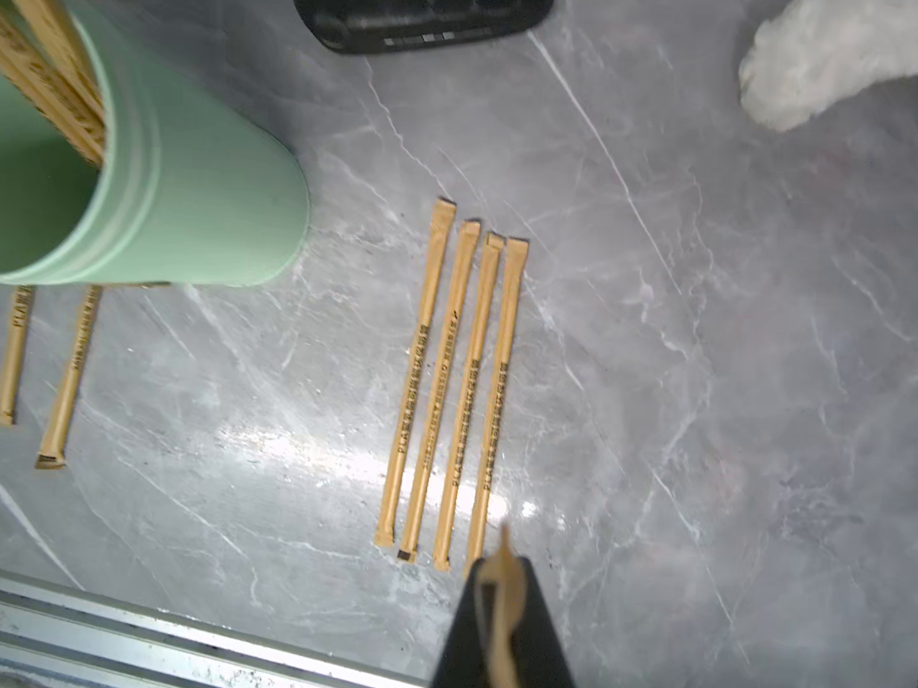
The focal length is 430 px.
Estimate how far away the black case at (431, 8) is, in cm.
26.9
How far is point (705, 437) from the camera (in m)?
0.32
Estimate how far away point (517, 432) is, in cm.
32.0
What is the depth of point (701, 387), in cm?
31.7
